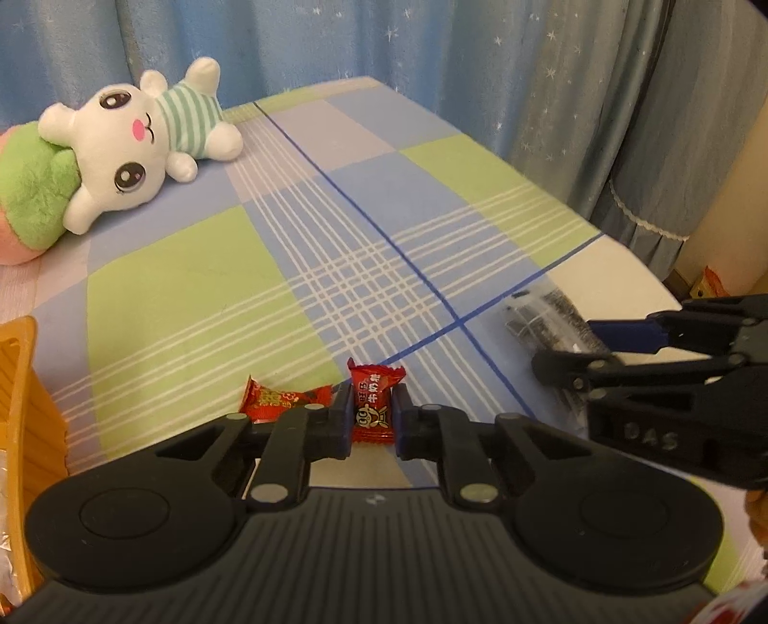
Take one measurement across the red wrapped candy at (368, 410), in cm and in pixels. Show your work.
Physical span ≈ 3.4 cm
Edge pixels: (363, 442), (377, 364)
Apparent span = √((377 - 363)² + (442 - 364)²) = 79 px
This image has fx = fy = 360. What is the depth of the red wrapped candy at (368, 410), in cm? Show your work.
Distance = focal length × physical span / apparent span = 360 × 3.4 / 79 = 15.5 cm
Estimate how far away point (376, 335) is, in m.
0.20
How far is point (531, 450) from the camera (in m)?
0.07
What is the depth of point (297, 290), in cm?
21.2
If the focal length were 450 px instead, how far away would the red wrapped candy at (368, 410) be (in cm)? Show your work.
Distance = focal length × physical span / apparent span = 450 × 3.4 / 79 = 19.4 cm
